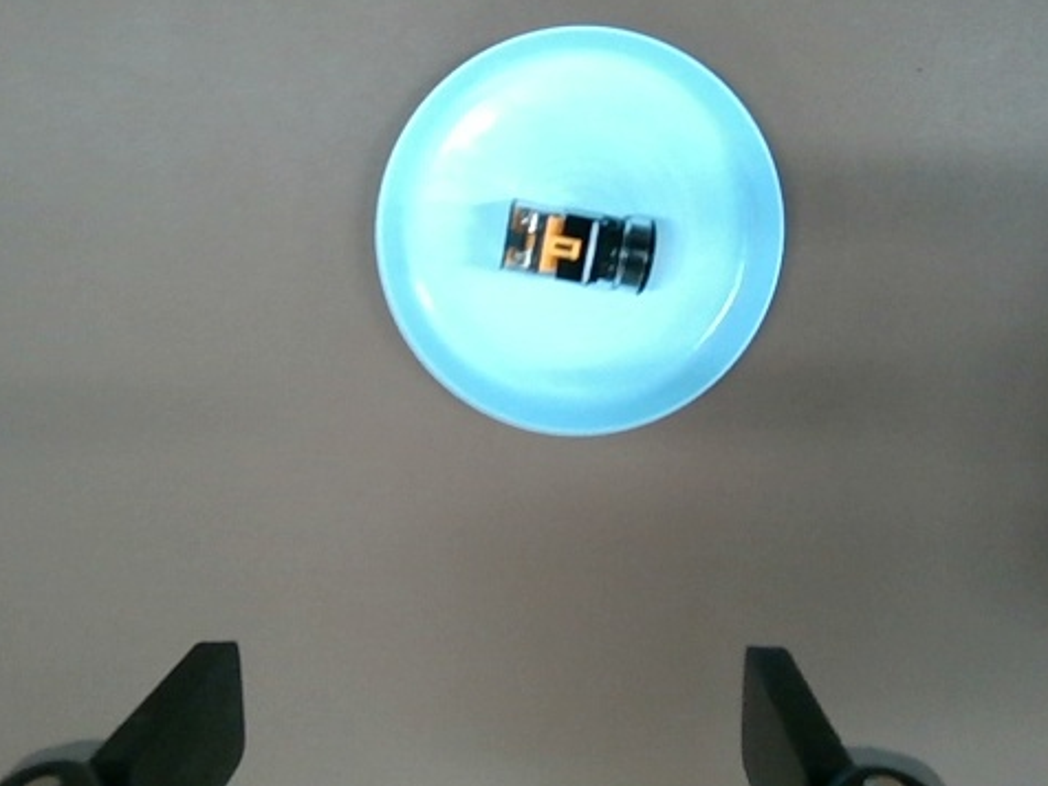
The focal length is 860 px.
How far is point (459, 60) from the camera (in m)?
0.39
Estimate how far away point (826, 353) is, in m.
0.42
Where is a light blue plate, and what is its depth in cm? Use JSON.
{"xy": [599, 119], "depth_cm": 38.7}
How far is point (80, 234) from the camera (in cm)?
41.1
